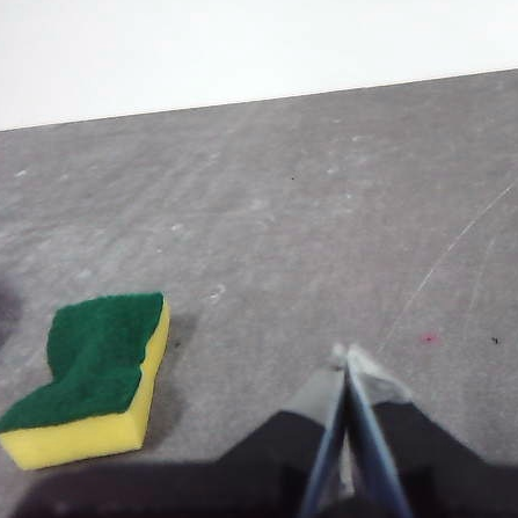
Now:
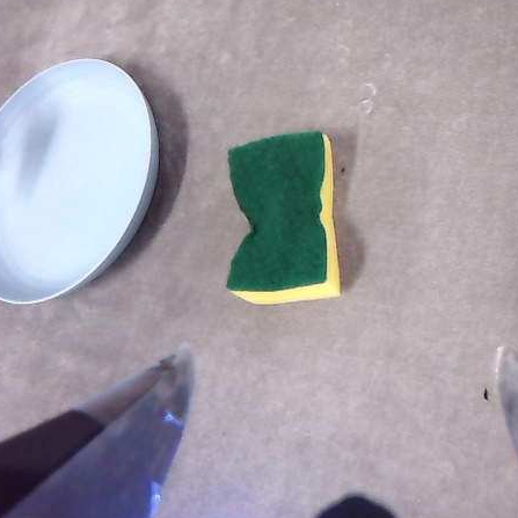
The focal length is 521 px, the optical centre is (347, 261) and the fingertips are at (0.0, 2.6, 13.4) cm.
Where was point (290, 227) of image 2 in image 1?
[101, 363]
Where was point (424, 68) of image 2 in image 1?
[269, 275]
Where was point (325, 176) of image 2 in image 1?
[156, 332]
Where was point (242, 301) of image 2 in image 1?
[11, 462]
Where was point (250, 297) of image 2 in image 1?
[23, 448]
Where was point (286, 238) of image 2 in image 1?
[93, 371]
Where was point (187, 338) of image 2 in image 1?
out of view
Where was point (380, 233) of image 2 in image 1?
[205, 392]
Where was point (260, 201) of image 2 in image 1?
[74, 347]
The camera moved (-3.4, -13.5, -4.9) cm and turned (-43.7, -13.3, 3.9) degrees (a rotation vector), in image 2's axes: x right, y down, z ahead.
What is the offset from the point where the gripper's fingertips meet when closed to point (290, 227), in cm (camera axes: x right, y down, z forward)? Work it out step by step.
Same point in image 1: (101, 363)
Lens distortion: small
Without the rotation = (101, 363) rotated by (43.7, 13.3, -3.9) degrees = (210, -49)
Shift in y = -49 - 227 = -276 px
Pixels from centre = -49 - 261 = -310 px
Depth = (focal length * move down - pixels from centre * move ahead) / shift = (521 * (-13.5) - (-310) * (-4.9)) / (-276) = (-7033.5 - 1519) / (-276) = -8552.5 / (-276) = 31.0 cm
Right of the camera = (x - centre x) * depth / focal length = (290 - 347) * 31.0 / 521 = -3.4 cm
Down from the camera = (y - centre y) * depth / focal length = (227 - 261) * 31.0 / 521 = -2.0 cm
From the fingertips = (right, down, depth) - fingertips = (-3.4, -2.0, 31.0) - (0.0, 2.6, 13.4) = (-3.4, -4.6, 17.6) cm
Between the fingers? no
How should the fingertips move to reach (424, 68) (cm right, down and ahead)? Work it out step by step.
Same point in image 1: (269, 275)
Lens distortion: small
Without the rotation = (269, 275) rotated by (43.7, 13.3, -3.9) degrees = (376, -207)
Shift in y = -207 - 68 = -275 px
Pixels from centre = -207 - 261 = -468 px
Depth = (focal length * move down - pixels from centre * move ahead) / shift = (521 * (-13.5) - (-468) * (-4.9)) / (-275) = (-7033.5 - 2293.2) / (-275) = -9326.7 / (-275) = 33.9 cm
Right of the camera = (x - centre x) * depth / focal length = (424 - 347) * 33.9 / 521 = 5.0 cm
Down from the camera = (y - centre y) * depth / focal length = (68 - 261) * 33.9 / 521 = -12.6 cm
From the fingertips = (right, down, depth) - fingertips = (5.0, -12.6, 33.9) - (0.0, 2.6, 13.4) = (5.0, -15.2, 20.5) cm
Between the fingers? no
